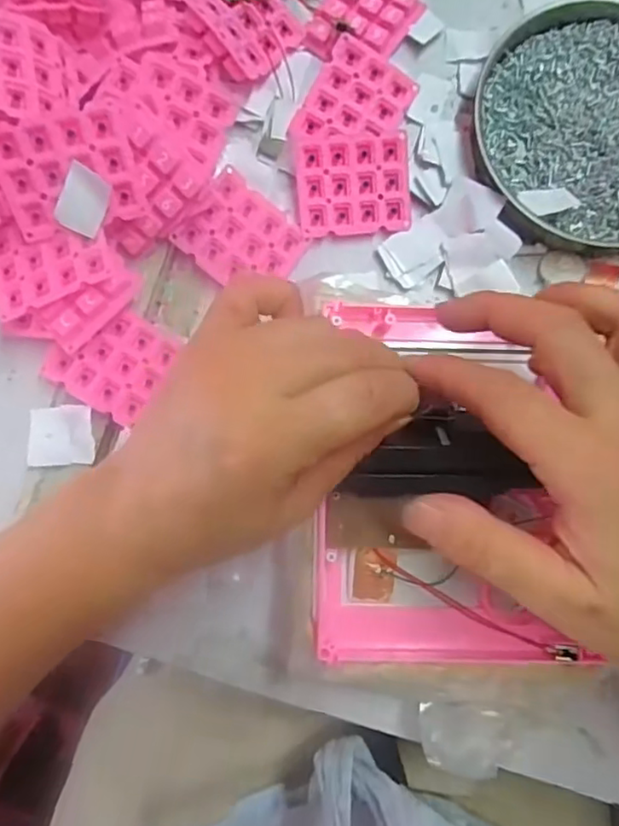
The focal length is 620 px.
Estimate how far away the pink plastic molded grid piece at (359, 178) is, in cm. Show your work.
Opposite edges: (295, 185), (408, 185)
Real size ~ 6.1 cm
Apparent size = 408 - 295 = 113 px
Depth = focal length * real size / apparent size = 620 * 6.1 / 113 = 33.5 cm
